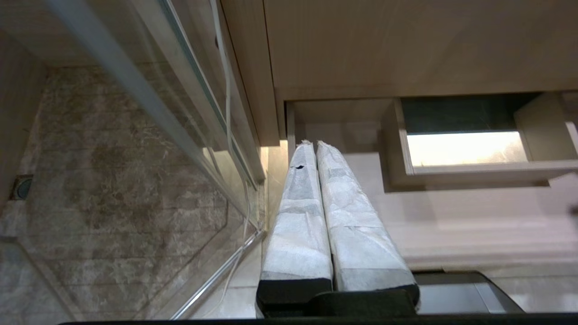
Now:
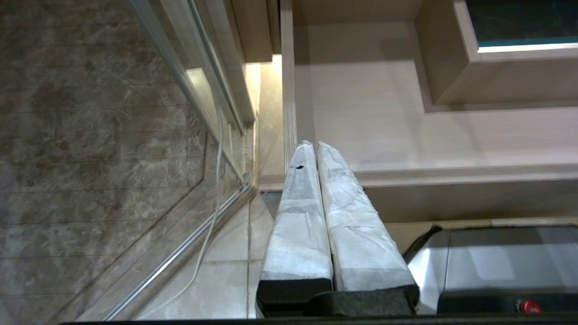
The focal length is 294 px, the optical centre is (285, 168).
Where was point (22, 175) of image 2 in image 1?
[89, 220]
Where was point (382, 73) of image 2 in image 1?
[357, 162]
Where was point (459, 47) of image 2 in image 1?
[401, 159]
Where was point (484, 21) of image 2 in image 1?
[433, 115]
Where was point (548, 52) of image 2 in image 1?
[455, 168]
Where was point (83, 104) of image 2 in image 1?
[131, 162]
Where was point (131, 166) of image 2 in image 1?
[171, 213]
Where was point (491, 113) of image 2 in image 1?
[429, 192]
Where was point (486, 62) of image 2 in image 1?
[417, 173]
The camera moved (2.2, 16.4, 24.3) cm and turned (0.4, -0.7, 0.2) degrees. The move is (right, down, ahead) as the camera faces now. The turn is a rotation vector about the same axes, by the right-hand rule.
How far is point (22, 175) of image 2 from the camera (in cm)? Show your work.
Same point in image 1: (89, 220)
Lens distortion: small
With the camera's turn undone = (89, 220) rotated by (-0.4, 0.7, -0.2) degrees = (94, 222)
Shift in x = 94 - 22 = 72 px
Pixels from centre = 94 - 285 = -191 px
Depth = (focal length · move right - pixels from centre · move ahead) / shift = (294 · 2.2 - (-191) · 24.3) / 72 = (646.8 - (-4641.3)) / 72 = 5288.1 / 72 = 73.4 cm
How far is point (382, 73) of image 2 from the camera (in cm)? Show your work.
Same point in image 1: (357, 162)
Lens distortion: small
With the camera's turn undone = (357, 162) rotated by (-0.4, 0.7, -0.2) degrees = (361, 164)
Shift in y = 164 - 73 = 91 px
Pixels from centre = 164 - 168 = -4 px
Depth = (focal length · move down - pixels from centre · move ahead) / shift = (294 · 16.4 - (-4) · 24.3) / 91 = (4821.6 - (-97.2)) / 91 = 4918.8 / 91 = 54.1 cm
